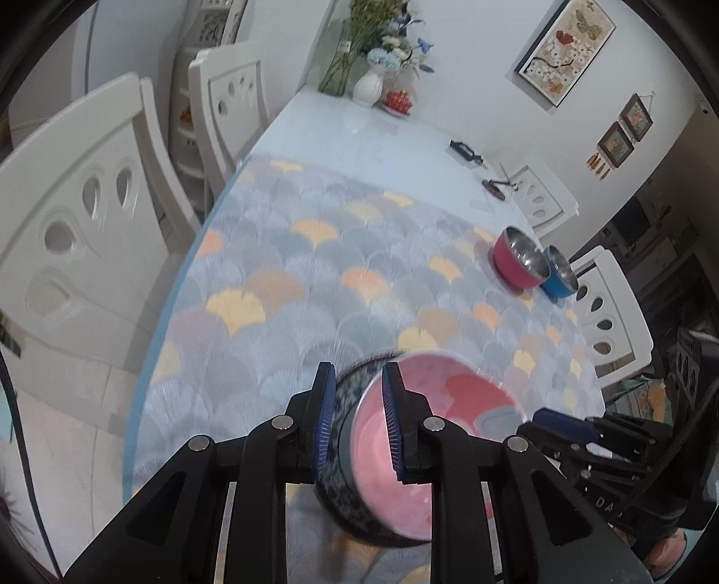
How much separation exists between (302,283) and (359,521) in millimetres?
227

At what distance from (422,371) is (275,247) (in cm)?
20.1

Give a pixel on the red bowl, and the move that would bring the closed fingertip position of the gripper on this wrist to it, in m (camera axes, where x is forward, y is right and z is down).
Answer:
[519, 263], offset (0.259, 0.265, -0.094)

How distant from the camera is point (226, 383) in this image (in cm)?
19.9

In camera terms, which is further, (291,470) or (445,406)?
(445,406)

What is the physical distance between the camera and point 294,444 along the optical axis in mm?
72

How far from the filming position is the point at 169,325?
0.201 meters

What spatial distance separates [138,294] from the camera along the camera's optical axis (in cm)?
28.8

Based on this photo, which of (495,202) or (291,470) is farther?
(495,202)

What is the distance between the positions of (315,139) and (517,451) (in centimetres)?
58.7

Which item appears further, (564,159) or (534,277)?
(564,159)

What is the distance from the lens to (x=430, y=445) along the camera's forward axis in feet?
0.237

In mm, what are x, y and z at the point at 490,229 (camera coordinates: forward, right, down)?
(557, 302, -160)

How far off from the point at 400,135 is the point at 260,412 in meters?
0.784

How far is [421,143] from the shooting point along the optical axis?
727mm

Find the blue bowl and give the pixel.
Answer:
(560, 272)

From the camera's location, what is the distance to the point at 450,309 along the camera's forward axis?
0.345 meters

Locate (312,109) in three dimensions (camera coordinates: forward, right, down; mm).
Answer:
(603, -116, -507)

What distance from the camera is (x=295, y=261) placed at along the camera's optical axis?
29.2 centimetres
